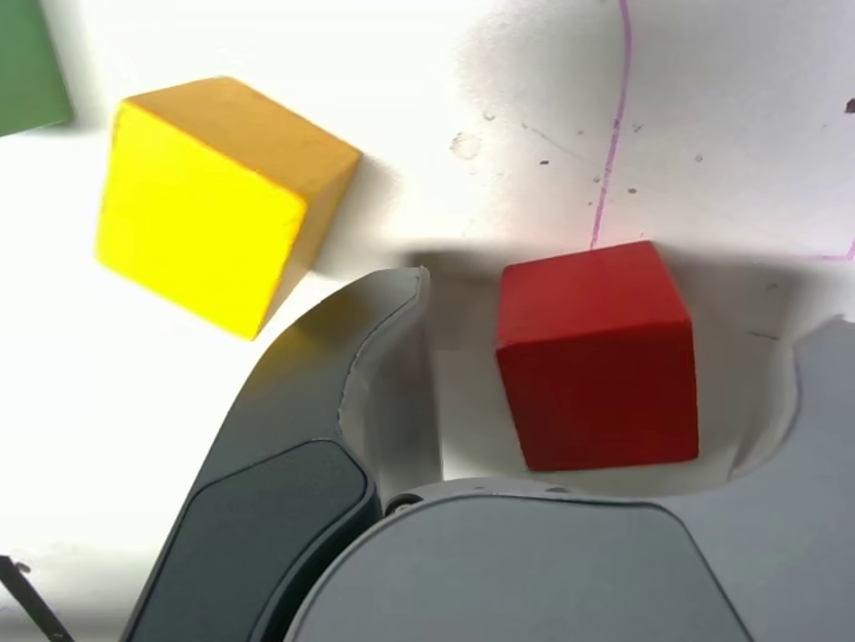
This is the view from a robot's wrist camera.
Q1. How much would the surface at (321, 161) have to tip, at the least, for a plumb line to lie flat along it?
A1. 1 deg

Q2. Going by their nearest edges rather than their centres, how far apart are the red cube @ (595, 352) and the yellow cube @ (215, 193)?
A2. 45 millimeters

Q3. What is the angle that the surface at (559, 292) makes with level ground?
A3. 89 deg

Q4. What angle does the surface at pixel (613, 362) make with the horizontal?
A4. 5 deg

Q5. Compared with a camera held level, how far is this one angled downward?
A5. 57 deg

